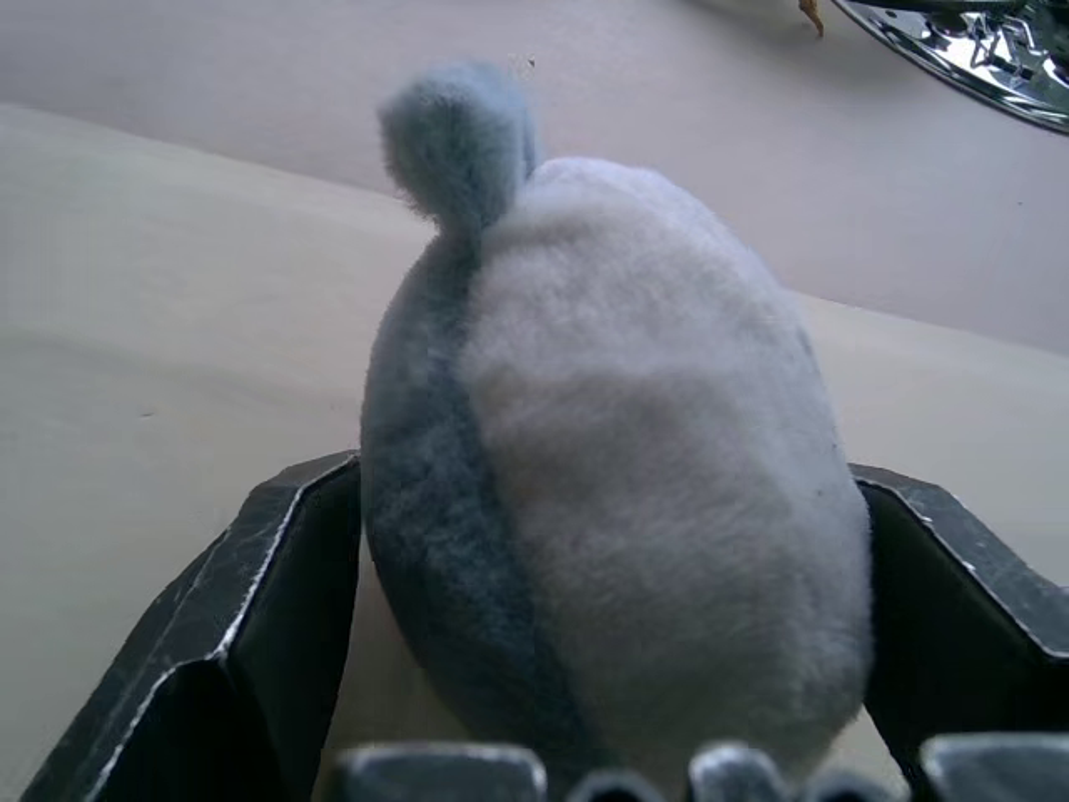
**Question:** I need the width of the pale grey plush toy.
**Answer:** about 5.6 cm

**Question:** For this image, determine the depth of the pale grey plush toy.
**Answer:** about 6.8 cm

